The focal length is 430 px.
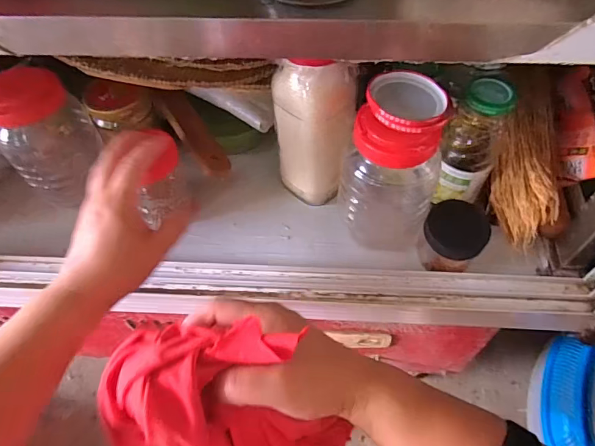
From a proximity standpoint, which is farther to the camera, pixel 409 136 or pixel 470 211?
pixel 470 211

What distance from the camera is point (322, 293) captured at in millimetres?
459

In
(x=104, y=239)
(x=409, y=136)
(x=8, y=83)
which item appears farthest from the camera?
(x=8, y=83)

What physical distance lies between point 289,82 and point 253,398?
0.28 metres

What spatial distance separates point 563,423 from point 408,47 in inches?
23.34

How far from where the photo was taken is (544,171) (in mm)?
431

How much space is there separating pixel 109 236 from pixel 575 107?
1.607 feet

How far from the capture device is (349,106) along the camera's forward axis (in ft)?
1.39

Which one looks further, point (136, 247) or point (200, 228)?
point (200, 228)

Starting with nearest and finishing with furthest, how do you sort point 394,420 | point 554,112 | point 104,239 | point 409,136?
point 394,420 → point 104,239 → point 409,136 → point 554,112

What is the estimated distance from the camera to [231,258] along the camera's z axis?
1.585 feet

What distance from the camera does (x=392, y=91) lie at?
0.40 meters

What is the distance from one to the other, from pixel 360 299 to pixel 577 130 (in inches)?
11.48

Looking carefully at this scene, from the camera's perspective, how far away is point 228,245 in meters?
0.49

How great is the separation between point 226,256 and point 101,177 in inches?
6.63

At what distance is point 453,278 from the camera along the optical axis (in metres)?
0.47

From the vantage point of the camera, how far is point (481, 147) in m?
0.44

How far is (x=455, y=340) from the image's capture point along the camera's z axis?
2.047ft

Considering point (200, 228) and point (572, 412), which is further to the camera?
point (572, 412)

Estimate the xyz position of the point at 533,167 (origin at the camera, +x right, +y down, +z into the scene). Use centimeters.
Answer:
(23.8, -5.6, 43.5)

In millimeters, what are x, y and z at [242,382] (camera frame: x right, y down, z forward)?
(-33, 97, 266)

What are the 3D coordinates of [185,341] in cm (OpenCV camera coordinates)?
(-7.1, 7.5, 27.6)

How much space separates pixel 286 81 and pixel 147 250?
0.664 ft
